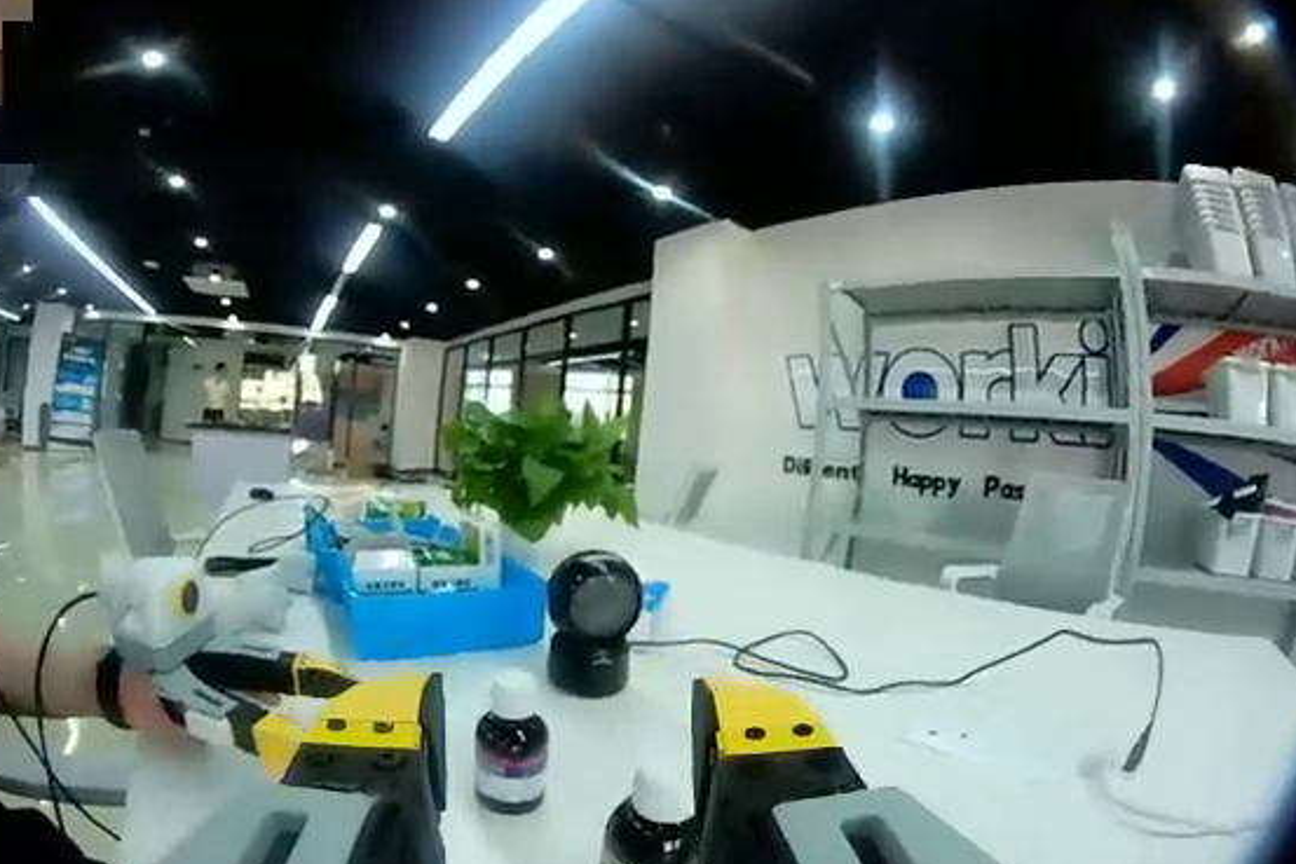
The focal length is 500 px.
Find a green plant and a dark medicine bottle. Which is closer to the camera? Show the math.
Green plant: pixel (530, 464), depth ≈ 77.9 cm
Dark medicine bottle: pixel (509, 734), depth ≈ 25.8 cm
Comparison: 25.8 < 77.9
Closer to the camera: dark medicine bottle
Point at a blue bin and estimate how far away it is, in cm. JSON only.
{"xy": [415, 626], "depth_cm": 46.3}
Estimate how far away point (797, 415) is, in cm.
278.2
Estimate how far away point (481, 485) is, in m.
0.782
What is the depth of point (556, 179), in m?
3.273
